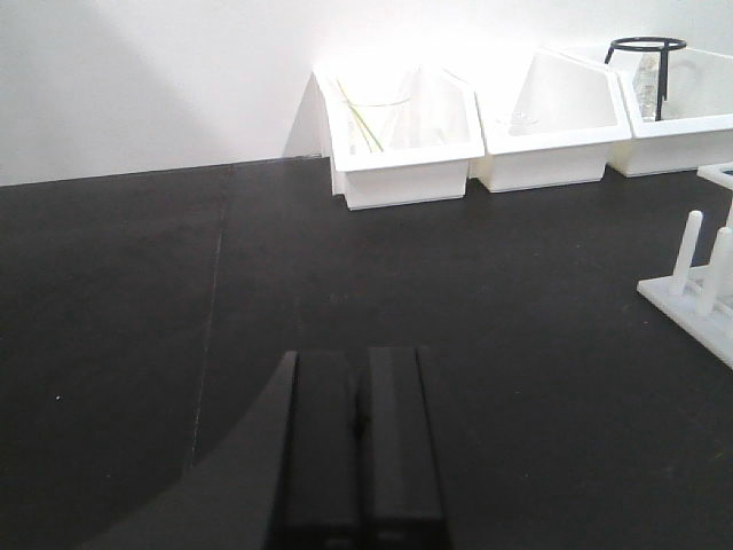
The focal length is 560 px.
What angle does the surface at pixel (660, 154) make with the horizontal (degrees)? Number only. 75
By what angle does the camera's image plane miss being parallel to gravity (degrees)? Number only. 31
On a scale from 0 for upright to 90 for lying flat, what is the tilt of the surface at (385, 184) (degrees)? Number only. 12
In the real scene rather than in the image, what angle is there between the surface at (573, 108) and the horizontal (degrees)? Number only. 83
